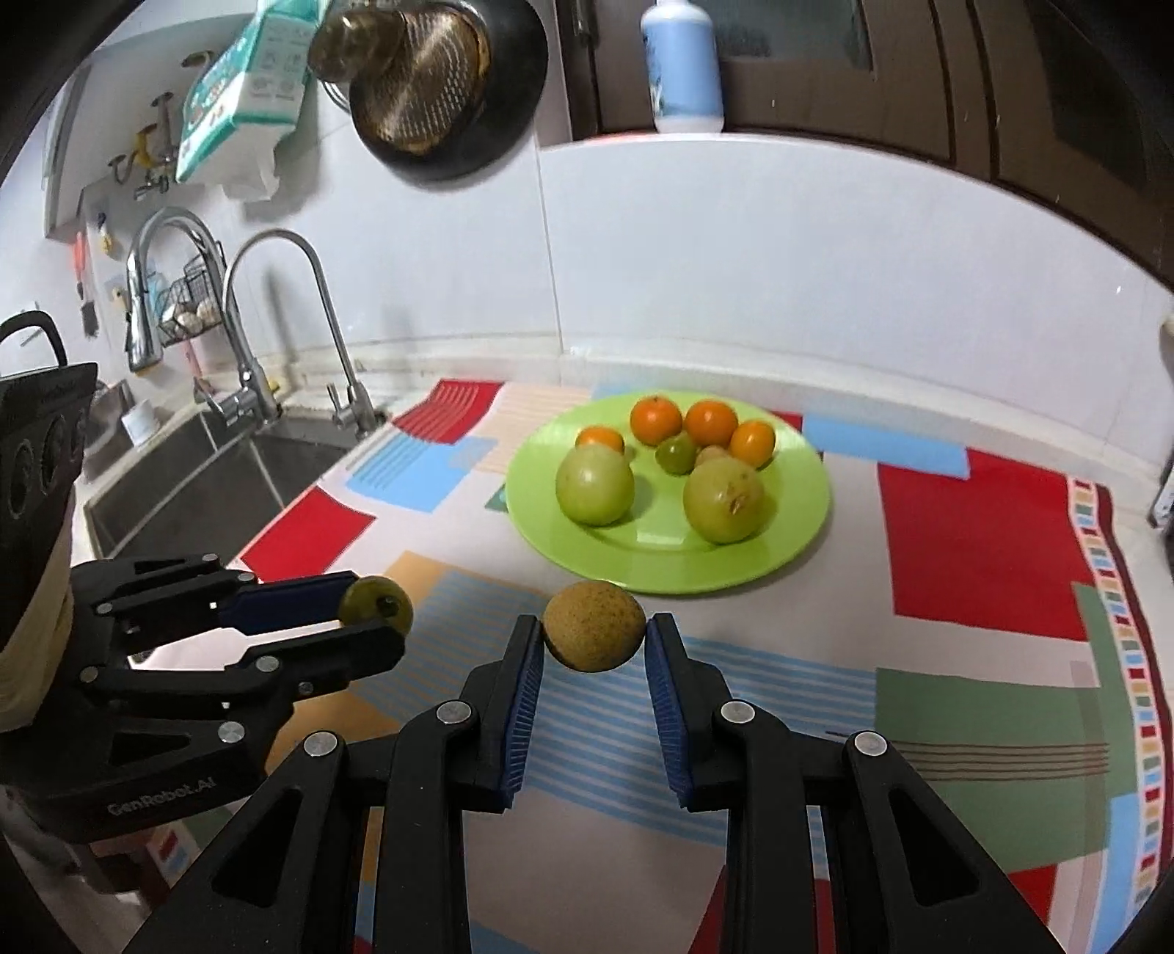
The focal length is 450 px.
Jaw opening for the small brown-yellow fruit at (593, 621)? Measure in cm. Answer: 2.7 cm
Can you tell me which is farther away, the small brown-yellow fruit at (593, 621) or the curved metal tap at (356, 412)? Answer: the curved metal tap
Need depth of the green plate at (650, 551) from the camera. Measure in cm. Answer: 26.5 cm
